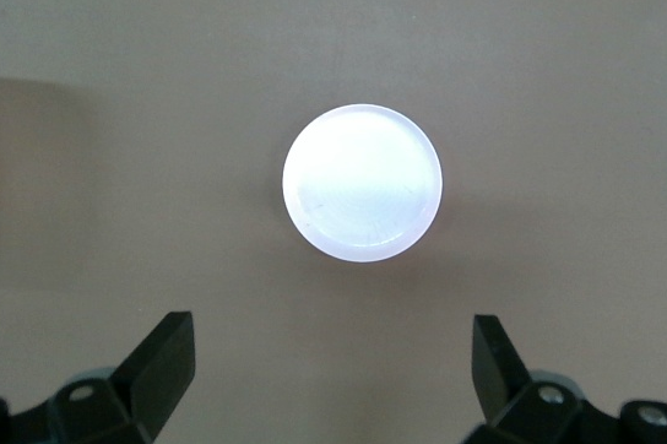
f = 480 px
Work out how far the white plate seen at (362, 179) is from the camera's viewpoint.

0.568 metres

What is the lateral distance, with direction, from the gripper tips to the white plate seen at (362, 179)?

0.006 metres to the right

